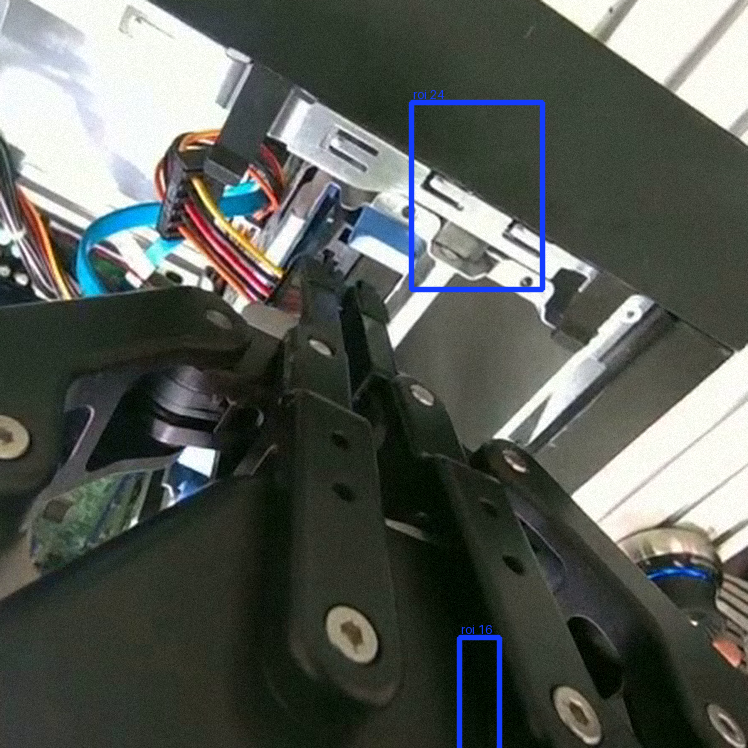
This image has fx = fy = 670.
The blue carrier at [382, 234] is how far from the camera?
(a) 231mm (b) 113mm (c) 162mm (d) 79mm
c
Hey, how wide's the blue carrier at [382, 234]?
10mm.
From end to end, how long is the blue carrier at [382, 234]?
17mm.
